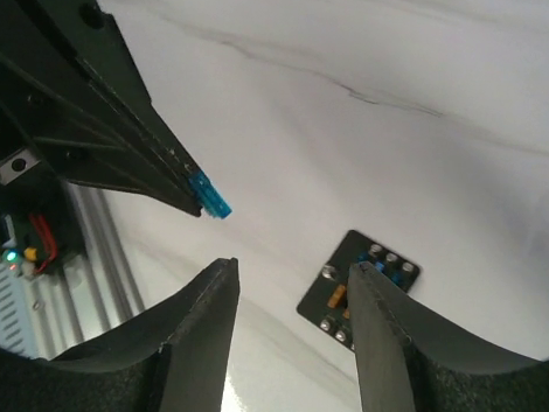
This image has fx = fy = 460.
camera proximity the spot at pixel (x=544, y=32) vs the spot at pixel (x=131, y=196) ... the spot at pixel (x=544, y=32)
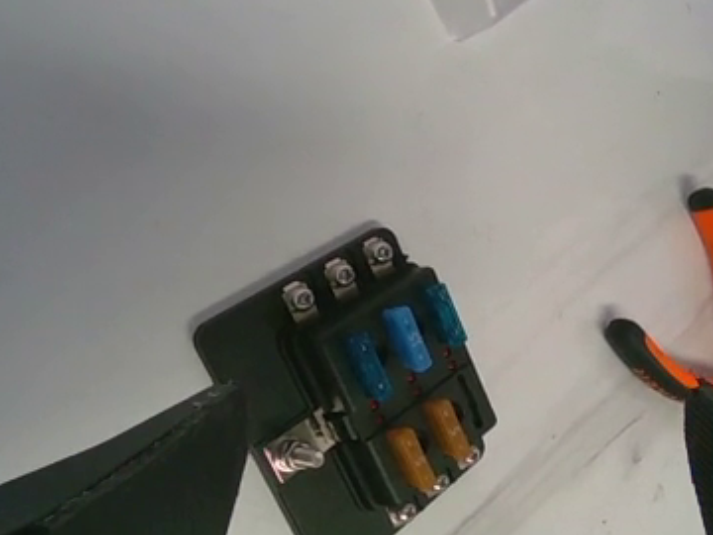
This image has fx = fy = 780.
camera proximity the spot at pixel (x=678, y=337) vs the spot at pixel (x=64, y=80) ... the spot at pixel (x=64, y=80)
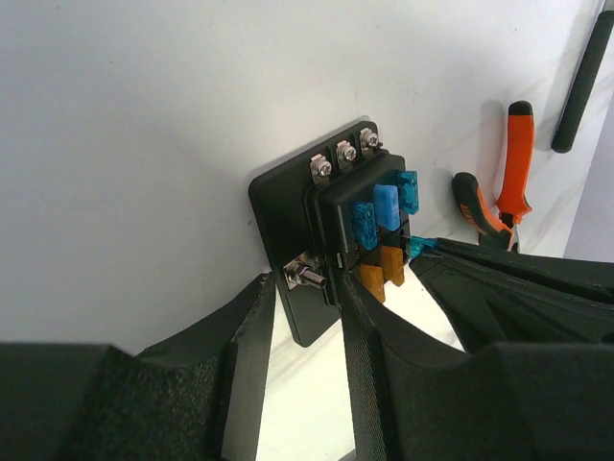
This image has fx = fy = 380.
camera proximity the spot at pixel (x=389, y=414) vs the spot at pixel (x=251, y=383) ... the spot at pixel (x=389, y=414)
